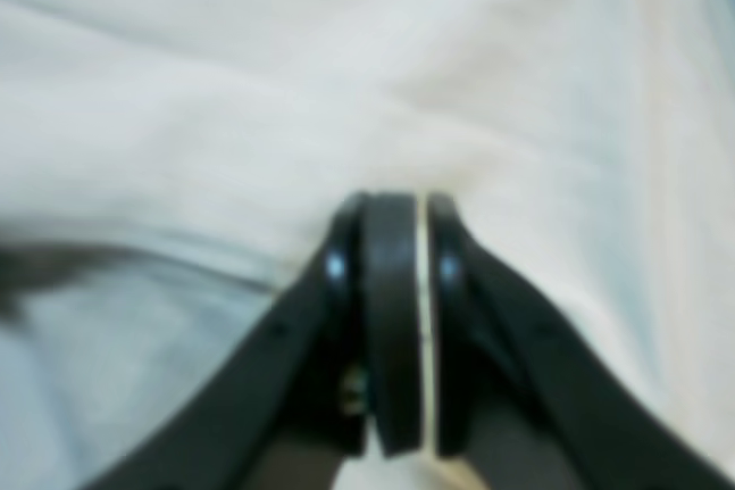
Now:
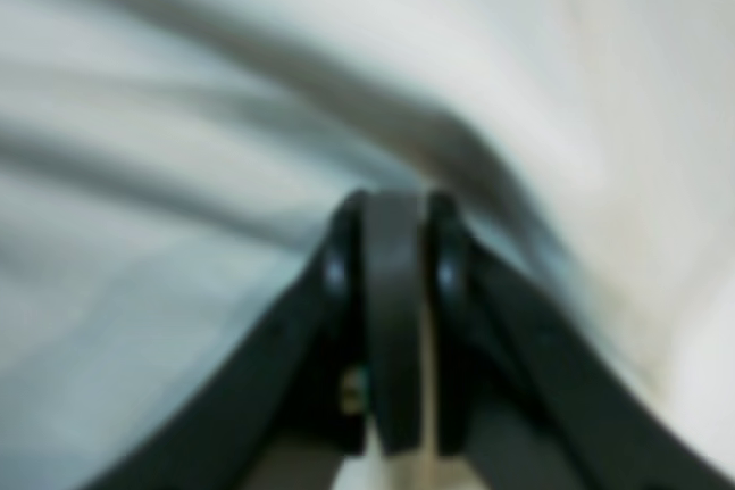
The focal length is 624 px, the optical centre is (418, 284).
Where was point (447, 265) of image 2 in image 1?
on the gripper
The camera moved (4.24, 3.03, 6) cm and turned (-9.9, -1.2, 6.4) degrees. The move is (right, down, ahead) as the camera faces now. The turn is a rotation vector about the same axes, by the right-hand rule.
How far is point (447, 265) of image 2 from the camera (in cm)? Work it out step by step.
In image 1: it moves with the camera, so can't triangulate
Estimated depth ≈ 9.7 cm
